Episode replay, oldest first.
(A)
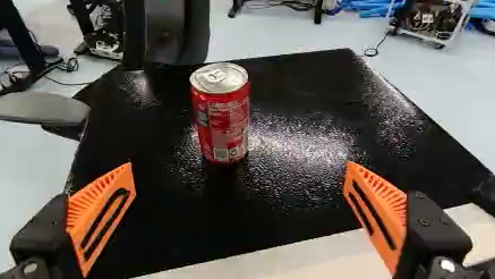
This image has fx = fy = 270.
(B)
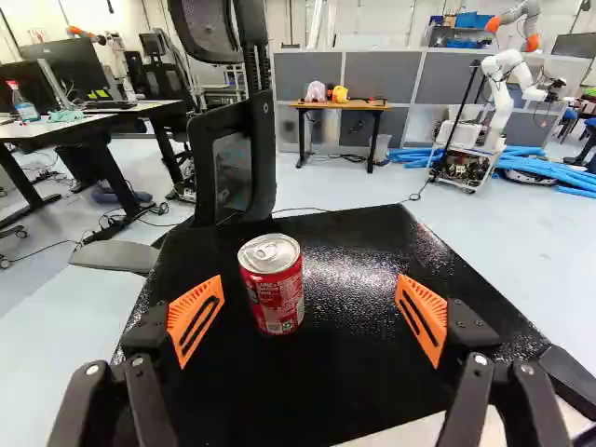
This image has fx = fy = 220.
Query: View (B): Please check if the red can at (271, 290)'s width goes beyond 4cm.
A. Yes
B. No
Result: A
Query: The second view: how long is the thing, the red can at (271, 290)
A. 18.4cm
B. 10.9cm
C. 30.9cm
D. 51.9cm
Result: B
